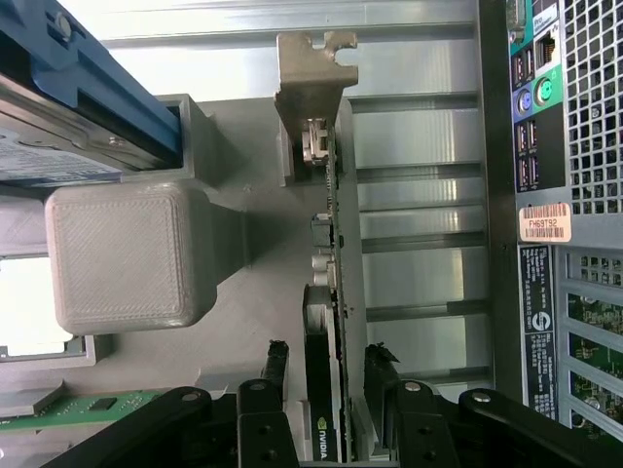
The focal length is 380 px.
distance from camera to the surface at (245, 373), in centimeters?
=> Approx. 20.8 centimeters.
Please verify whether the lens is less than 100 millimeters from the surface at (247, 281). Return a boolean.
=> False
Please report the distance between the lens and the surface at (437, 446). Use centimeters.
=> Approx. 7.6 centimeters.
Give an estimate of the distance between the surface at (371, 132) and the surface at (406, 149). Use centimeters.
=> Approx. 2.2 centimeters.
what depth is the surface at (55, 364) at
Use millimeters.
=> Approx. 194 millimeters.
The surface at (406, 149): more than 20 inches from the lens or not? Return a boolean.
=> False
